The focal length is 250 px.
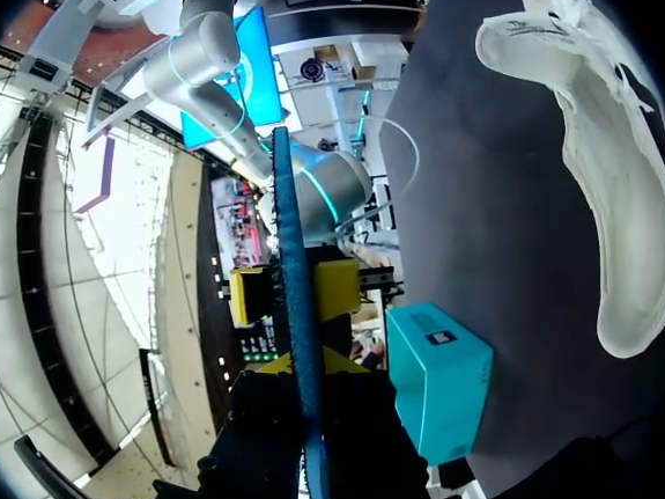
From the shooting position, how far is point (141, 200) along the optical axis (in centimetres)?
401.2

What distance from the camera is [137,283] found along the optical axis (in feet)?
13.063

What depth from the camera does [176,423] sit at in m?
3.811

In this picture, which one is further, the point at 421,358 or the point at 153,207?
the point at 153,207

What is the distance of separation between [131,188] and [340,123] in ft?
14.559

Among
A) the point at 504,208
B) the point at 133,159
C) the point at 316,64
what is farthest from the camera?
the point at 133,159

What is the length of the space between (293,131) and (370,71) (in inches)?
129.84

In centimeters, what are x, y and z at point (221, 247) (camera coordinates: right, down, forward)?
(-305.5, -7.2, 627.0)

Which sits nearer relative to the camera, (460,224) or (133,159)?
(460,224)

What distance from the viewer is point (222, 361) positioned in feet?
18.520

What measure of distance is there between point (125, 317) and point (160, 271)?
1371mm

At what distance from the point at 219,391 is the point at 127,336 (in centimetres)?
292.1

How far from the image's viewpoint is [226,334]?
606.5cm

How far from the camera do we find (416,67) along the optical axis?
42.6cm

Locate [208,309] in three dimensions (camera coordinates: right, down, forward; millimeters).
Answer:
(-3177, 1556, 5608)

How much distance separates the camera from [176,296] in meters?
4.821

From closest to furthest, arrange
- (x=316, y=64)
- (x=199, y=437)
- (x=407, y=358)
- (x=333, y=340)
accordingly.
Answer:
(x=333, y=340), (x=407, y=358), (x=316, y=64), (x=199, y=437)

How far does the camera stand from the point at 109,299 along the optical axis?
3.198 meters

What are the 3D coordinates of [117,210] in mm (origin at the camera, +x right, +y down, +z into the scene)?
(-4175, -805, 3361)

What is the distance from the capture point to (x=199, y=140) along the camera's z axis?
48.10 inches

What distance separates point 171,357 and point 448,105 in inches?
244.29

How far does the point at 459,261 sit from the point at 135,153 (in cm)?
570.8

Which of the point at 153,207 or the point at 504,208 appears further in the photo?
the point at 153,207
